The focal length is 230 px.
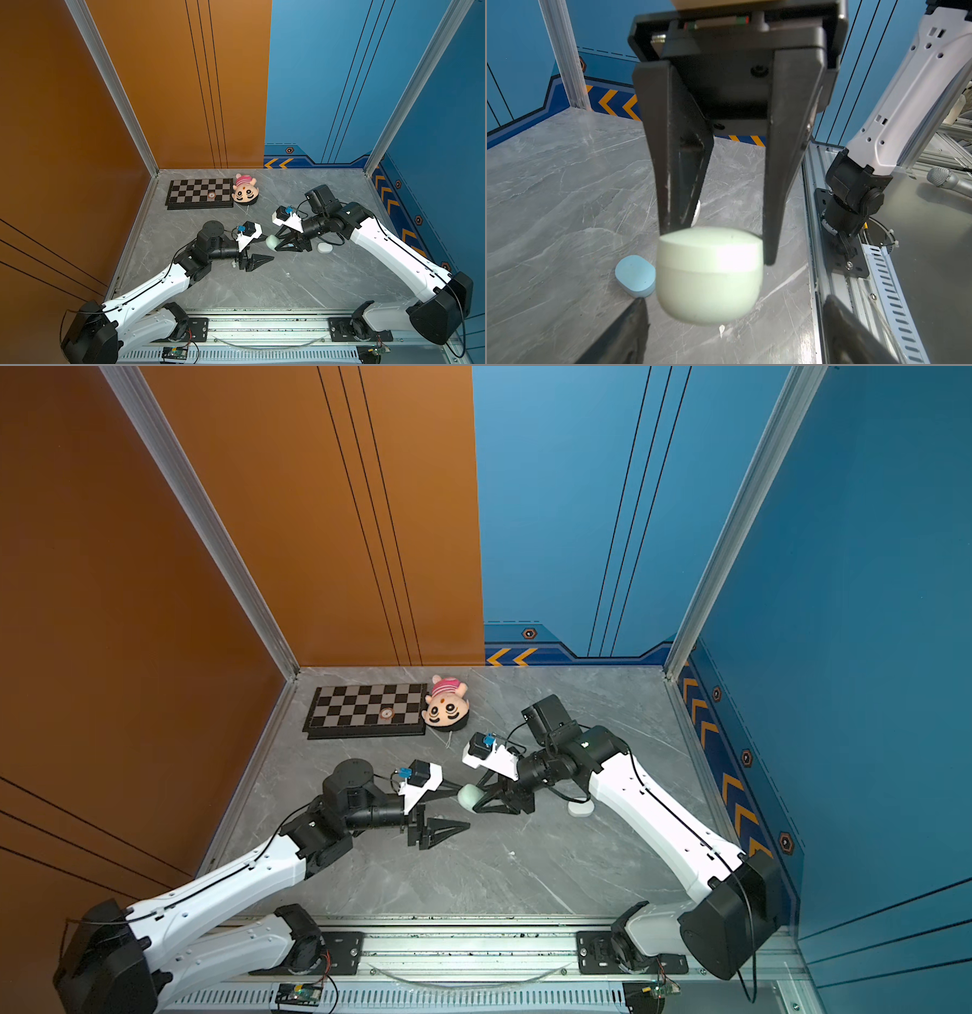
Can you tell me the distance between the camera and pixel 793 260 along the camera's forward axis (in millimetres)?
393

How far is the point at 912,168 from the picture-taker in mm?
661

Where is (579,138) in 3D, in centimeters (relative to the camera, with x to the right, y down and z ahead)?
(-37.7, -10.4, 59.5)

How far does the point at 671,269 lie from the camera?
75 millimetres

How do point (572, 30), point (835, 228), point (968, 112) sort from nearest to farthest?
point (835, 228) → point (572, 30) → point (968, 112)

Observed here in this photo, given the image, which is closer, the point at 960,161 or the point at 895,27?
the point at 895,27

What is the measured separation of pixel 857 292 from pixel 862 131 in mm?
235

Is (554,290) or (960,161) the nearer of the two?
(554,290)

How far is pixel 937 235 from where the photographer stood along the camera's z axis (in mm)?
470

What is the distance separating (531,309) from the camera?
30.2cm

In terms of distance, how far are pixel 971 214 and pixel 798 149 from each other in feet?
2.31

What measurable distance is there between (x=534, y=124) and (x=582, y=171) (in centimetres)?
29.9

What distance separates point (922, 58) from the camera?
274mm

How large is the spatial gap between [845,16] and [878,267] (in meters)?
0.42

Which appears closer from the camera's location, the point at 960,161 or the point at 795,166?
the point at 795,166

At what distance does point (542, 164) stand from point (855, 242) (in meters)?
0.65

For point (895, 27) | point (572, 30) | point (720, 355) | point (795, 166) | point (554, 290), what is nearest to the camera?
point (795, 166)

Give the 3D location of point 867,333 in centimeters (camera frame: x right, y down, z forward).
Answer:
(4.4, 4.5, 7.4)

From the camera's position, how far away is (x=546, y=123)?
63.5 cm

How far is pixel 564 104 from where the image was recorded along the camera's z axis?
0.73 m

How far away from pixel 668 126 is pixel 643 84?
21mm

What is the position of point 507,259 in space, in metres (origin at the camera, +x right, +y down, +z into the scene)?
(-0.319, 0.103, 0.346)

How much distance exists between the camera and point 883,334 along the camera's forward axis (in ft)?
1.05
